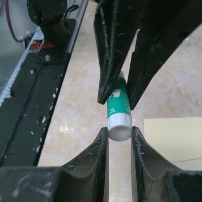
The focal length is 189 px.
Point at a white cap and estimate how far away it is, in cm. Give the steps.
Location: (119, 128)
Endpoints: (119, 112), (119, 141)
Size in pixels = 141 - 112 = 29 px
Physical size ≈ 2.2 cm
Depth = focal length × physical size / size in pixels = 189 × 2.2 / 29 = 14.3 cm
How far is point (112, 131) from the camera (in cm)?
13.6
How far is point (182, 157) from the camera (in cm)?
33.1
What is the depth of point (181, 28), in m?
0.12
